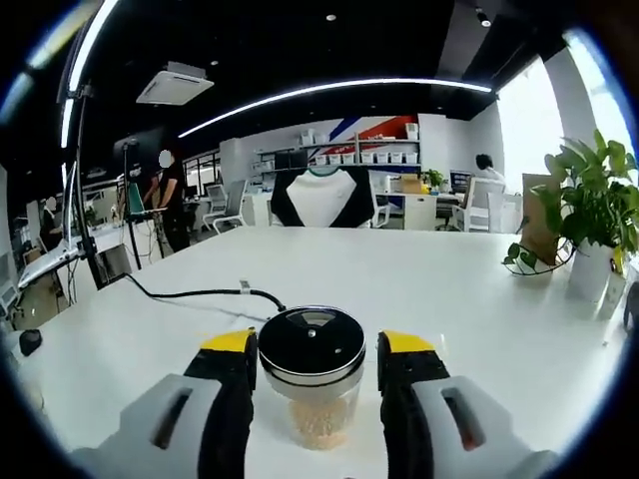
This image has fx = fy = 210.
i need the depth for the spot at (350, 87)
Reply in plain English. Depth: 3.377 meters.
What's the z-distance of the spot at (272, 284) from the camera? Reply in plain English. 0.394 meters or so.
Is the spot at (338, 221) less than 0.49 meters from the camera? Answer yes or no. No.
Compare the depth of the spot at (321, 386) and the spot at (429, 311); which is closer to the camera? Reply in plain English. That's the spot at (321, 386).
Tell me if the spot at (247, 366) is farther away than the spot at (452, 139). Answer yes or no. No.
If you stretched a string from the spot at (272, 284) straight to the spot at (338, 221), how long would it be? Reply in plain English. Close to 0.544 meters.
